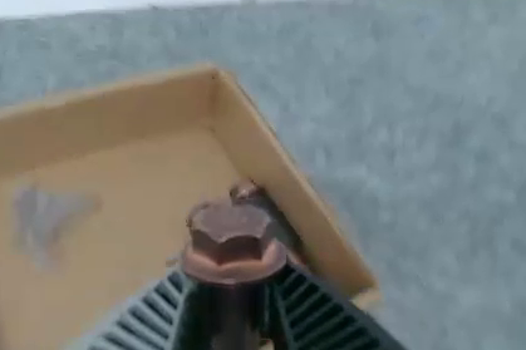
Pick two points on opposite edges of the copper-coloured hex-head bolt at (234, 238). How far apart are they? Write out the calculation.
Physical size ≈ 1.7 cm
Edges: (234, 203), (234, 282)
Size in the image = 282 - 203 = 79 px
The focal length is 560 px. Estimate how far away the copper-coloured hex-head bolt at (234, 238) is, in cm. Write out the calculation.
Distance = focal length * physical size / size in the image = 560 * 1.7 / 79 = 12.1 cm
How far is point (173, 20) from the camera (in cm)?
43.9
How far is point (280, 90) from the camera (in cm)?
40.1
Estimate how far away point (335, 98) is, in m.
0.402
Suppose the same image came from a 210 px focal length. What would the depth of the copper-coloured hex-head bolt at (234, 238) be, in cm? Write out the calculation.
Distance = focal length * physical size / size in the image = 210 * 1.7 / 79 = 4.5 cm
